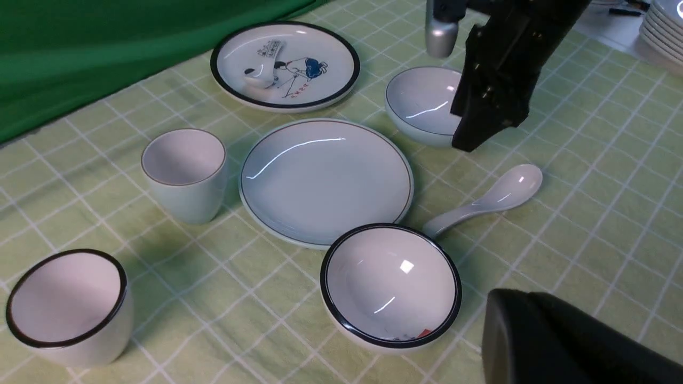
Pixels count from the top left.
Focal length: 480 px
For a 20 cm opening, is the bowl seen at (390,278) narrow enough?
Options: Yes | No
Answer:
Yes
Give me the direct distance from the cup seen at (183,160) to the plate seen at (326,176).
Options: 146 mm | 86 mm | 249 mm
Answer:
146 mm
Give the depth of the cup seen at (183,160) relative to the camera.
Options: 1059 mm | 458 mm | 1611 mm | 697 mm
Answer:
458 mm
